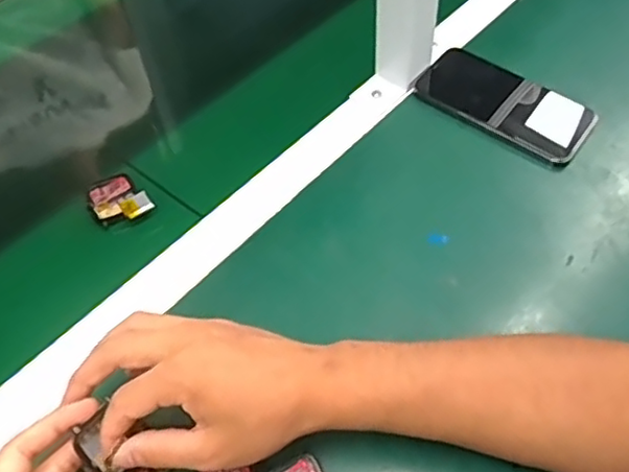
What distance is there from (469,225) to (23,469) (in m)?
0.332

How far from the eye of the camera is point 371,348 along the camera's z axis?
1.283ft

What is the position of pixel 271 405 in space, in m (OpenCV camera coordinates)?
(-0.023, 0.093, 0.368)

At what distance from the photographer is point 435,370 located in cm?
37.4

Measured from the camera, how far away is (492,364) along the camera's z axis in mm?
372

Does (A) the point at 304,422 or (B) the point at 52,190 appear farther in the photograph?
(B) the point at 52,190

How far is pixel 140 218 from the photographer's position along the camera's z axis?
1.728ft

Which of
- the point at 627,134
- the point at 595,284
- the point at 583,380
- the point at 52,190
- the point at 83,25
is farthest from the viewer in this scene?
the point at 52,190

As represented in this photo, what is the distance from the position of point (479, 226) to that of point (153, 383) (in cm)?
27.0

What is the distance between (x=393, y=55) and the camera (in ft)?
1.877

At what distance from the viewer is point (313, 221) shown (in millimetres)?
521

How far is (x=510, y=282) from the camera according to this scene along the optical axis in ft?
1.561

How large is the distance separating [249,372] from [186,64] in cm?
67.9

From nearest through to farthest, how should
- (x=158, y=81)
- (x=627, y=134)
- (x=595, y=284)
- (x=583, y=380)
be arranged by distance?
(x=583, y=380)
(x=595, y=284)
(x=627, y=134)
(x=158, y=81)

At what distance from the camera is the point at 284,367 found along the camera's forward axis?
14.84 inches

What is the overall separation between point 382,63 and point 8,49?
2.667 ft

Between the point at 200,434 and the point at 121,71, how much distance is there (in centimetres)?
107.0

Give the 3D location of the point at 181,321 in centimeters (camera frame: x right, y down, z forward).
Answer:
(-7.7, 4.9, 39.5)

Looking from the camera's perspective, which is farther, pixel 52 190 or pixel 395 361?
pixel 52 190

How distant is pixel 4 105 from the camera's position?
3.965 ft

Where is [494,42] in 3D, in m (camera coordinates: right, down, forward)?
(0.192, -0.206, 0.661)

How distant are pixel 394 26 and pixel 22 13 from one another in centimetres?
82.2

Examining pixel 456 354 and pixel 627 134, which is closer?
pixel 456 354
